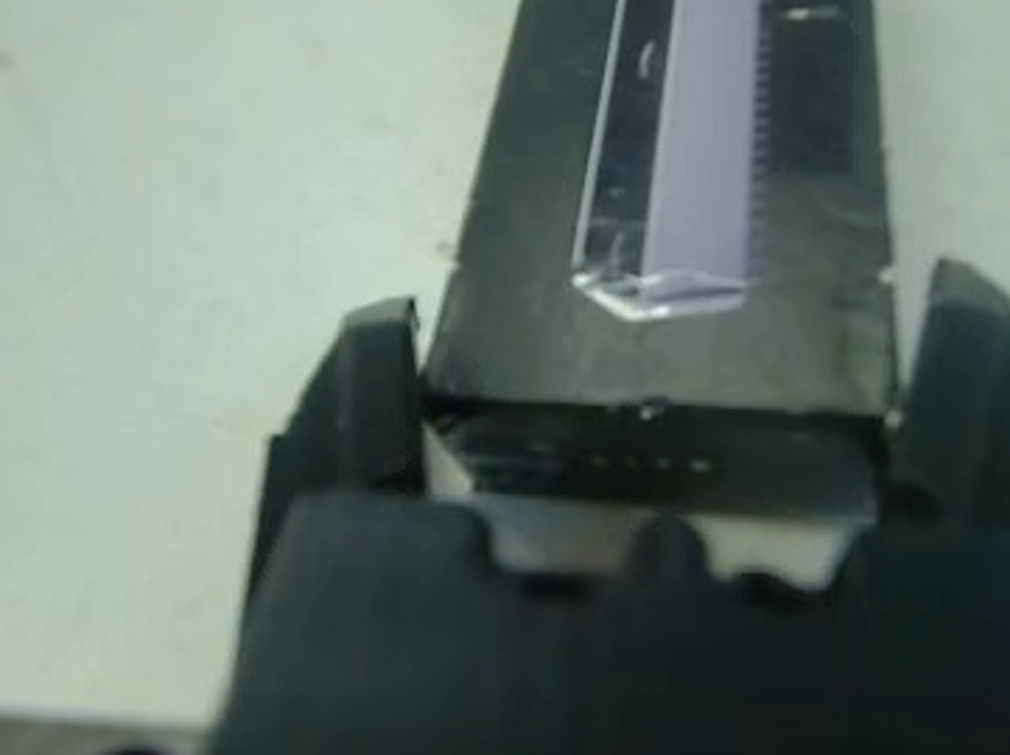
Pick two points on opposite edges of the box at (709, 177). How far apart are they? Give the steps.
Physical span ≈ 5.1 cm
Opposite edges: (477, 177), (882, 177)
Apparent span = 882 - 477 = 405 px
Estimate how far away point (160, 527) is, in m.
0.115
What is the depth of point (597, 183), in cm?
10.5
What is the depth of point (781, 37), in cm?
11.5
